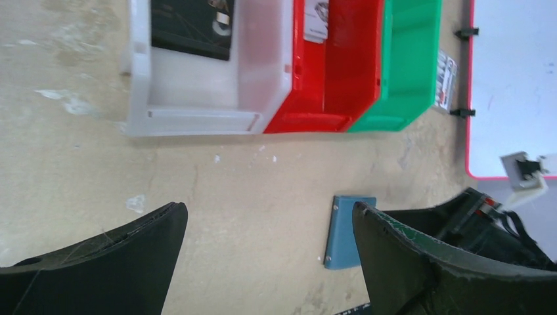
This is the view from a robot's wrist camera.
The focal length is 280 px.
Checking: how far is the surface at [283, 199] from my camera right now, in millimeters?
347 millimeters
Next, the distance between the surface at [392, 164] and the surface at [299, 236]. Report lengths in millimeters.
214 millimeters
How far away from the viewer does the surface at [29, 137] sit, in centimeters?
20.3 centimeters
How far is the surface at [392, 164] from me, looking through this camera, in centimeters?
47.3 centimeters
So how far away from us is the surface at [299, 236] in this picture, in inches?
14.6 inches
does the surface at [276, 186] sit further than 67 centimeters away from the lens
no
